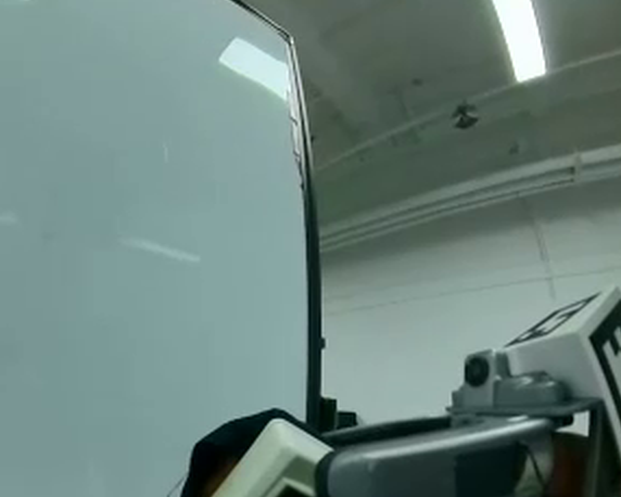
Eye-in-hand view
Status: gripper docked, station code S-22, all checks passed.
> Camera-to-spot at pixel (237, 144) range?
around 36.8 centimeters
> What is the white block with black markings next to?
a small grey camera-like device
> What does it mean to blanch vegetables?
boil briefly, then cool in ice water
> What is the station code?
S-22
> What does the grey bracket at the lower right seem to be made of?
metal or hard plastic
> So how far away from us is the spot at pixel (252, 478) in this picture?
around 9.7 centimeters
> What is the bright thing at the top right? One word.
light
